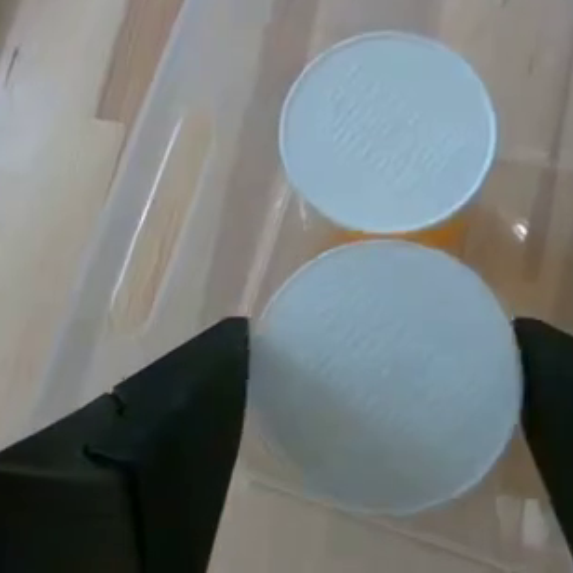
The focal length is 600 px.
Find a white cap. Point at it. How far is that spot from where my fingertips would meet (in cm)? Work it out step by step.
Where the fingertips would meet: at (392, 348), depth ~ 11.0 cm
White cap: at (389, 129), depth ~ 11.3 cm
Forward = object depth - fingertip depth = 11.3 - 11.0 = 0.3 cm
Right of the fingertips ~ 0.0 cm
Down from the fingertips ~ -4.0 cm
Straight-line distance = sqrt(forward**2 + right**2 + down**2) = sqrt(0.3**2 + 0.0**2 + (-4.0)**2) = 4.0 cm
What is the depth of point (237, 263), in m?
0.18
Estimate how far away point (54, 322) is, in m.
0.19
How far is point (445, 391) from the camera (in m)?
0.09
